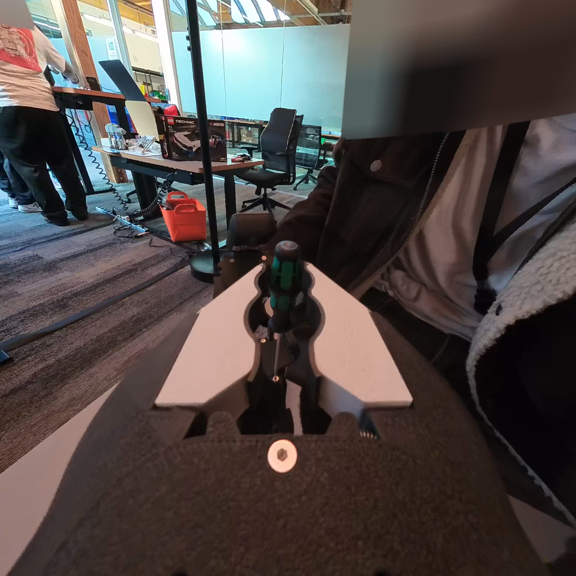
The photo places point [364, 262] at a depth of 37.4 cm.
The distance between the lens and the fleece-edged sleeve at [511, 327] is 26.8 cm.
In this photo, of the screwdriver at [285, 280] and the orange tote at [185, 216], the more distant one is the orange tote.
